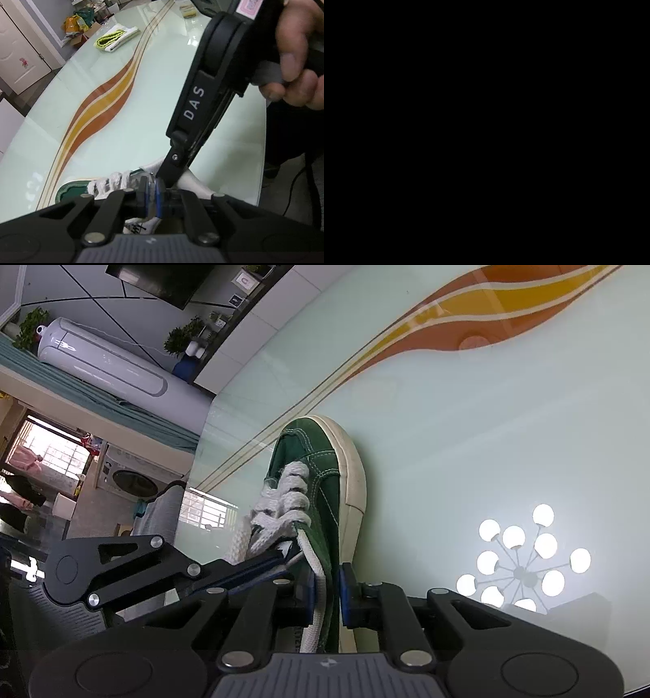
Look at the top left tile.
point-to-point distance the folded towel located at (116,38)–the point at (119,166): 0.443 m
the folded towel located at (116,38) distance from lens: 0.542 m
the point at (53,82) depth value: 0.566 m
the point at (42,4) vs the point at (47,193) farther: the point at (42,4)
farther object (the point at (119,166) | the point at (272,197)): the point at (272,197)
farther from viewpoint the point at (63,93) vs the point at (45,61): the point at (45,61)
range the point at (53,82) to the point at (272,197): 0.878 m
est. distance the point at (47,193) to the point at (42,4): 2.451 m
